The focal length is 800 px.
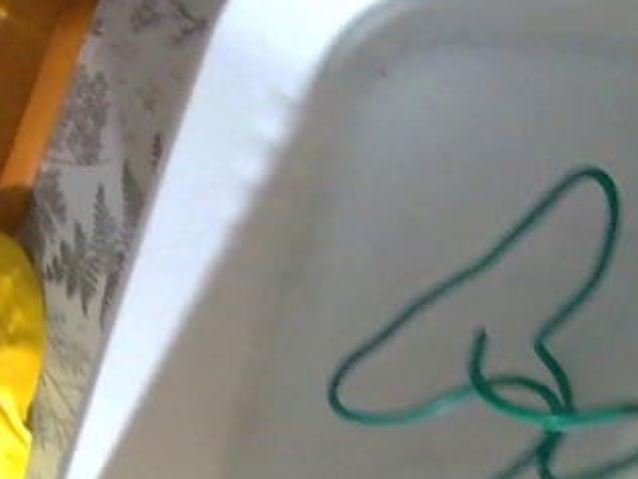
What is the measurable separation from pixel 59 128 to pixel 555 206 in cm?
24.7

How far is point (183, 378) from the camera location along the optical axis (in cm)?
26.6

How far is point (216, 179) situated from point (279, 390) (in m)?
0.078

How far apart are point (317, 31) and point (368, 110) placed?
0.034 meters

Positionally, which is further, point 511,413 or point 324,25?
point 324,25

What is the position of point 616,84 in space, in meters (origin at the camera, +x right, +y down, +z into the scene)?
(0.086, -0.044, 0.246)

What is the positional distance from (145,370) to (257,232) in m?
0.064

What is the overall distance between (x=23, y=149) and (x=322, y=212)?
17.3 centimetres

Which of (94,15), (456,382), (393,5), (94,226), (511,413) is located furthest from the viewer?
(94,15)

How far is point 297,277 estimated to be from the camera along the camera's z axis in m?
0.287

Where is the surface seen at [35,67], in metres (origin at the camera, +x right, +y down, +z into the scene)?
(-0.136, -0.082, 0.380)

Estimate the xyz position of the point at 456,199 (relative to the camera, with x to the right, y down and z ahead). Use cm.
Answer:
(4.3, -1.2, 26.4)

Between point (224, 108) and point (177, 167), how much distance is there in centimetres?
2.6

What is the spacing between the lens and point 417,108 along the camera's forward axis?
0.920 ft

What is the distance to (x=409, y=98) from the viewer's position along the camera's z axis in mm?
283

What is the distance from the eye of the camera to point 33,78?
38.0cm

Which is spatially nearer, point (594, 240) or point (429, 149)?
point (594, 240)

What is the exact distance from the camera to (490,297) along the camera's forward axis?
249mm

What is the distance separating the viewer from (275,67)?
27.1 centimetres

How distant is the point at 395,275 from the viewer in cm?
26.8

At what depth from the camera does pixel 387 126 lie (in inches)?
11.22

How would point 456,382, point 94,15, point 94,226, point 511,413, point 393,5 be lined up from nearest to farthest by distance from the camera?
point 511,413 < point 456,382 < point 393,5 < point 94,226 < point 94,15

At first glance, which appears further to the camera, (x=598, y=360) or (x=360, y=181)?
(x=360, y=181)
